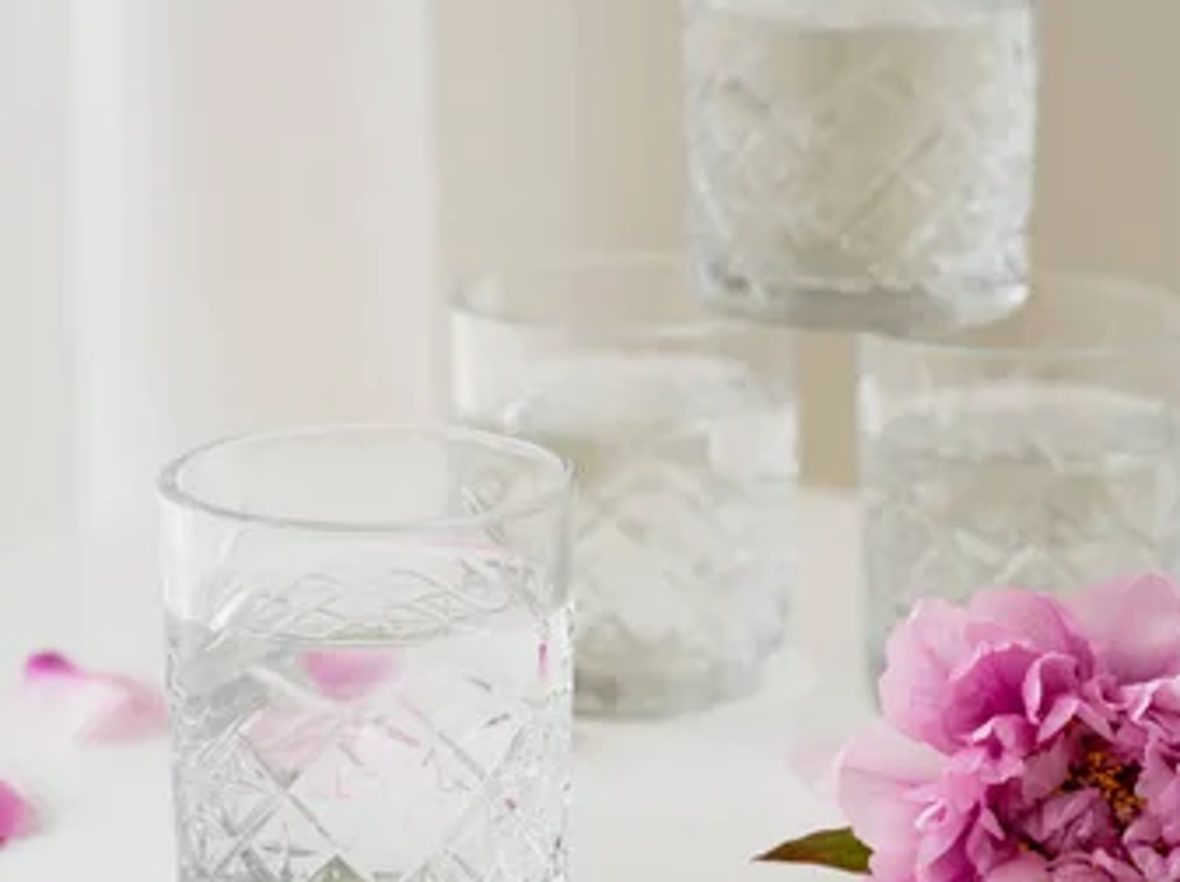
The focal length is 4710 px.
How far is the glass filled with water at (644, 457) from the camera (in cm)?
108.1
